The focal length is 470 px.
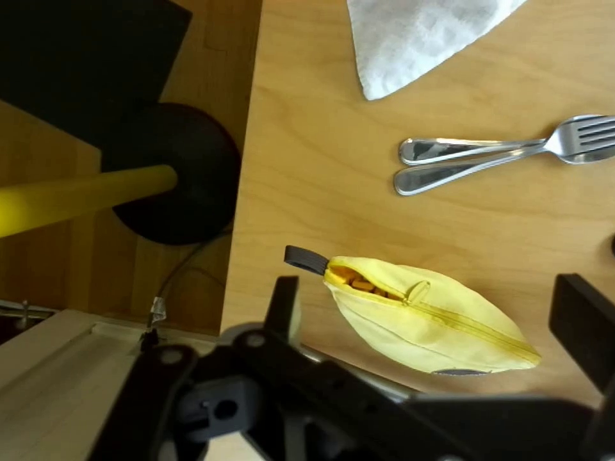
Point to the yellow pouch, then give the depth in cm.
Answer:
(434, 319), 39.3 cm

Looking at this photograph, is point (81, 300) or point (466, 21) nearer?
point (466, 21)

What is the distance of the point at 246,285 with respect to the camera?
456mm

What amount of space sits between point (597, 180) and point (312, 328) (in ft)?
0.960

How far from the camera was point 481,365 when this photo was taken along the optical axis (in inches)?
15.59

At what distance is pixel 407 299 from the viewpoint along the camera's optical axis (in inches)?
15.28

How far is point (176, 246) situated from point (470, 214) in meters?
1.075

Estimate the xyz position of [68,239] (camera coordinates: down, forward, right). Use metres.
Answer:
(0.025, 1.401, -0.682)

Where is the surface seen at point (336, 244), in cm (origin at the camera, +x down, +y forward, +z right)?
(1.3, 44.1, 2.8)

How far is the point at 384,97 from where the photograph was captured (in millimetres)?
410

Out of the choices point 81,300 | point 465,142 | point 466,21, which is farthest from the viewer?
point 81,300

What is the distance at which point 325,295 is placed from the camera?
1.464 feet

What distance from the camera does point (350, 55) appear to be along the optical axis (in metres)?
0.405

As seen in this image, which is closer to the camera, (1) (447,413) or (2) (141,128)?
(1) (447,413)

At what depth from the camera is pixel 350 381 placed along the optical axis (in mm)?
92

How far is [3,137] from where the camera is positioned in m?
1.328

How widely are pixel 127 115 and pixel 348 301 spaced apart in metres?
1.053

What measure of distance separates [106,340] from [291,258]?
114.4 cm
